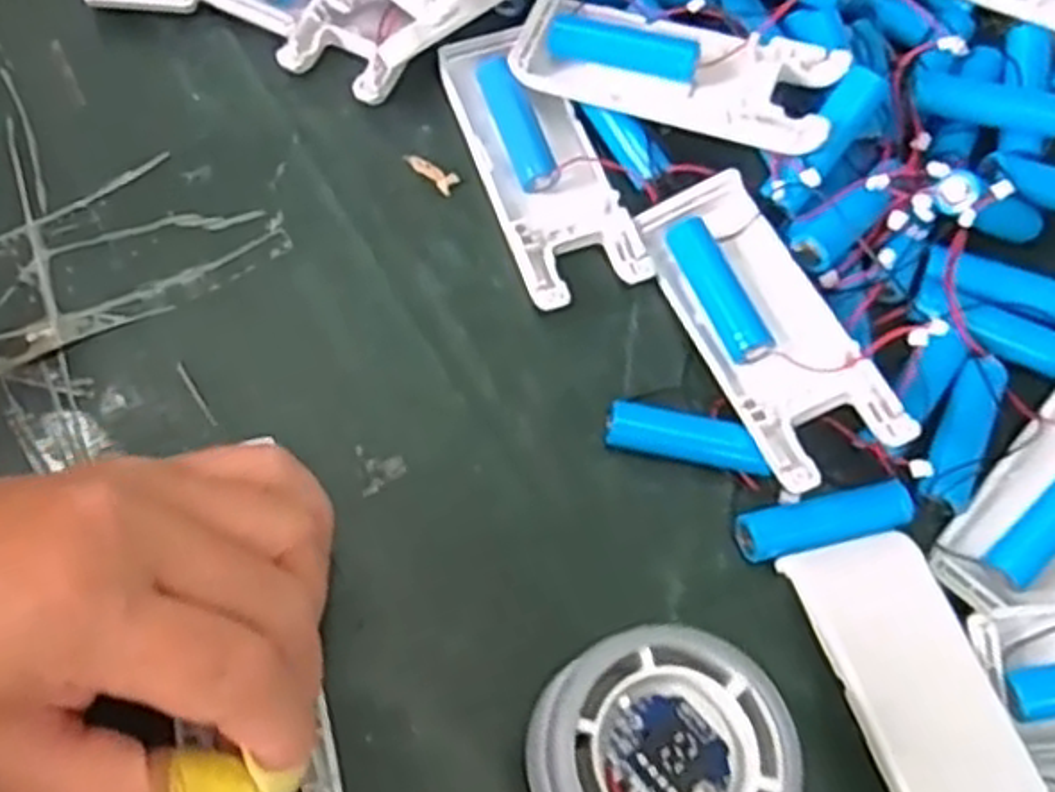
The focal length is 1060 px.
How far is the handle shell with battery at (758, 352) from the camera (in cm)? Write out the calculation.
Edges: (721, 171), (890, 449)
True size ≈ 10.1 cm
Size in pixels = √((890 − 721)² + (449 − 171)²) = 325 px
Depth = focal length × true size ÷ size in pixels = 1060 × 10.1 ÷ 325 = 32.9 cm
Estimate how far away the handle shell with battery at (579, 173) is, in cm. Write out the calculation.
Edges: (462, 40), (570, 303)
True size ≈ 9.6 cm
Size in pixels = √((570 − 462)² + (303 − 40)²) = 284 px
Depth = focal length × true size ÷ size in pixels = 1060 × 9.6 ÷ 284 = 35.8 cm
